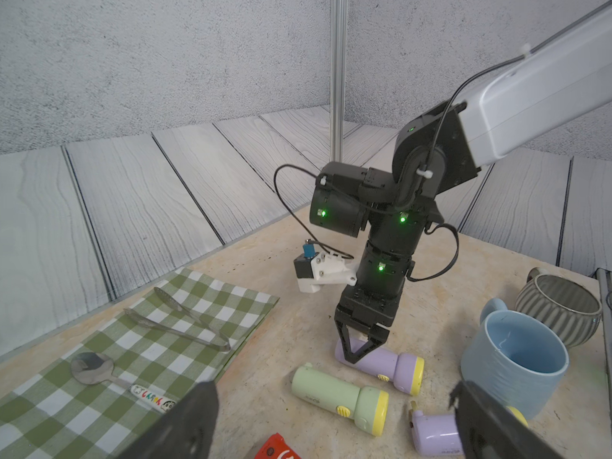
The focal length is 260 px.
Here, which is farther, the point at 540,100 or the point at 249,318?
the point at 249,318

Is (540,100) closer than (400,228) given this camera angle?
Yes

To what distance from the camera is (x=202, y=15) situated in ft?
1.637

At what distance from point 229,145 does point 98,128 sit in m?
0.223

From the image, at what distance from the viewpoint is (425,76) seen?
24.78 inches

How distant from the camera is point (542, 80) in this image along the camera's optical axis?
0.181m

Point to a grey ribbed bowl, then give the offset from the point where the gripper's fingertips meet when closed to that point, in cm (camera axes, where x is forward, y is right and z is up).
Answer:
(560,310), offset (24.0, 36.0, -5.3)

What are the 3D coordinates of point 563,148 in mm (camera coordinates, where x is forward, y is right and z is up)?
(504, 548, 162)

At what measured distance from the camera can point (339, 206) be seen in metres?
0.269

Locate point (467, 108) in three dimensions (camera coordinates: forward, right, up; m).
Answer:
(0.202, 0.132, 0.092)

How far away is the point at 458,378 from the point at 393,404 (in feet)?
0.341

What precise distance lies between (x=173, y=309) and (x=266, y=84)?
49.8 centimetres

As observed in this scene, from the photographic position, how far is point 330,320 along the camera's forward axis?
424 millimetres

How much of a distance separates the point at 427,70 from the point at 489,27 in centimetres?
13.2

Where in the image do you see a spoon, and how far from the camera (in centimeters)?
[90,370], 35.0 centimeters

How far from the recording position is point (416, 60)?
631 millimetres

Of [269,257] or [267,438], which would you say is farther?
[269,257]

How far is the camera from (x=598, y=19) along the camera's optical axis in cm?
16.6

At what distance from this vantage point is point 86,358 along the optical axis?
0.361m
